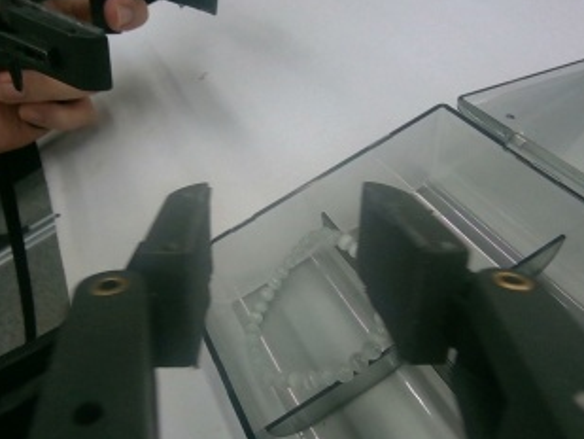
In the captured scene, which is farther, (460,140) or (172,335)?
(460,140)

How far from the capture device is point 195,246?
0.080m

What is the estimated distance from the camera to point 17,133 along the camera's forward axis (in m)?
0.244

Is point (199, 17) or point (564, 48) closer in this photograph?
point (564, 48)

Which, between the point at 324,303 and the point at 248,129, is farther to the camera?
the point at 248,129

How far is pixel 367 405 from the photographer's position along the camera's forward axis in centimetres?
14.9

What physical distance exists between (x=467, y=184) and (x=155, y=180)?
166mm

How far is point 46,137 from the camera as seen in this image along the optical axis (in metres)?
0.292

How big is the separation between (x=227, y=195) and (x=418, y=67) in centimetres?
13.6

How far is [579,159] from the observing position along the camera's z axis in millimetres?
191

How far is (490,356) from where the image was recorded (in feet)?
0.207

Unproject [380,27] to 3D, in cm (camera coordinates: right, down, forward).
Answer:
(5.8, -12.7, 27.7)

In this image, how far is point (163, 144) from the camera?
0.256 metres

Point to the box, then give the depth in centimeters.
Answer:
(462, 182), 18.5 centimeters

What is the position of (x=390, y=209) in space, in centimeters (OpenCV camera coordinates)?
(2.0, -0.2, 8.8)

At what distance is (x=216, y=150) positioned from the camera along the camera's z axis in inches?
9.55

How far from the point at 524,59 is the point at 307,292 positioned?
0.579 feet

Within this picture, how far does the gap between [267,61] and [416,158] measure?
0.150 m
